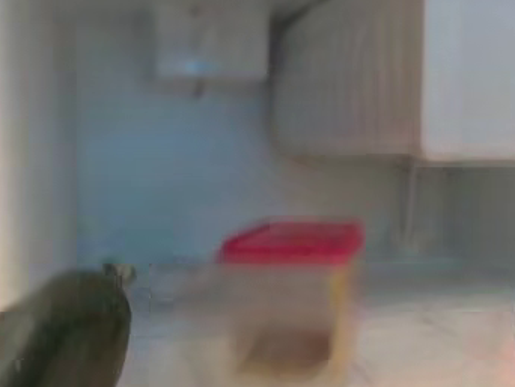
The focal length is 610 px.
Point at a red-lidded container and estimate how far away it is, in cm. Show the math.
Position in the image: (288, 268)
Edge pixels: (231, 300), (354, 300)
Span in the image = 354 − 231 = 123 px
Actual span ≈ 5.8 cm
Distance from the camera = focal length × actual span / span in the image = 610 × 5.8 / 123 = 28.8 cm
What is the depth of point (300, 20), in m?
0.407
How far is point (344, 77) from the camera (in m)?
0.343
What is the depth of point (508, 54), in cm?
26.9
